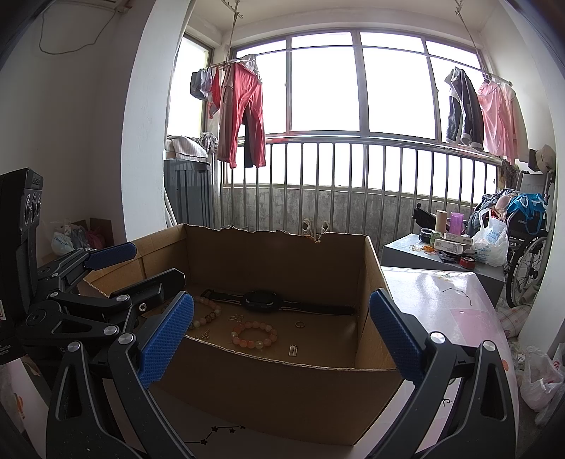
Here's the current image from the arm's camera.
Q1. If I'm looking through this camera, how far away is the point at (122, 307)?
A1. ~9.8 centimetres

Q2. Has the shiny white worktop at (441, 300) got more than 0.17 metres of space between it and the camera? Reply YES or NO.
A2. YES

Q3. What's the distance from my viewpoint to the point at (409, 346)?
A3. ~7.2 centimetres

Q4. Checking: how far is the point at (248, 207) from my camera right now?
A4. ~222.6 centimetres

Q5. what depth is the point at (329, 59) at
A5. ~167.5 centimetres

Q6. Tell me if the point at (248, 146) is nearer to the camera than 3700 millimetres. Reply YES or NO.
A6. YES

